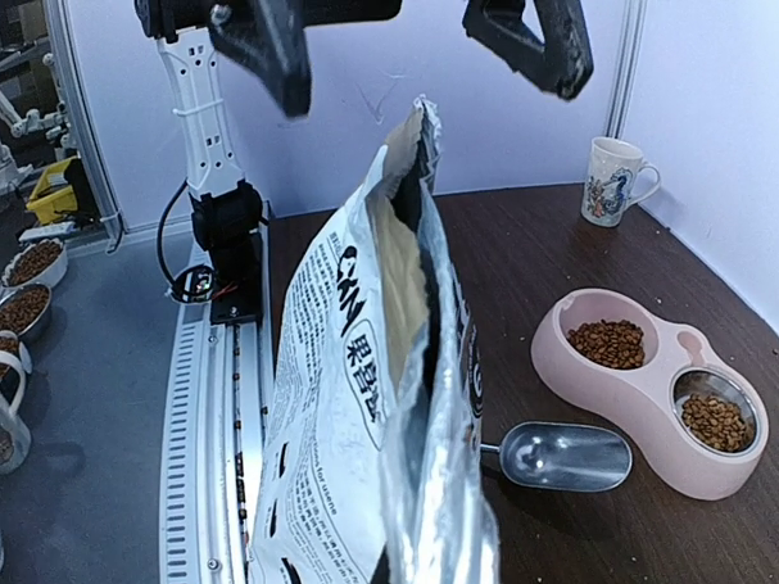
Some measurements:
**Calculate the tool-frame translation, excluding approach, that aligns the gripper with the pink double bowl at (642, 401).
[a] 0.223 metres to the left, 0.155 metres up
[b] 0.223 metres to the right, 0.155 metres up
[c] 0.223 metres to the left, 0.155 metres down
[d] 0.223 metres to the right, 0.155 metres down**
[d]

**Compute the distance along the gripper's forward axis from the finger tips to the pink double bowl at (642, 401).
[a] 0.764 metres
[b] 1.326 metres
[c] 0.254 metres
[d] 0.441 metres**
[c]

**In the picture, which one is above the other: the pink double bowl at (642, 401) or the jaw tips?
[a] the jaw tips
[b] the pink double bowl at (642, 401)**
[b]

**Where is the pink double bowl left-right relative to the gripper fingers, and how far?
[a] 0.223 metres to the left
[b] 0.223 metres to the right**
[b]

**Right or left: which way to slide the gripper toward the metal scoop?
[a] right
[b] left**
[a]

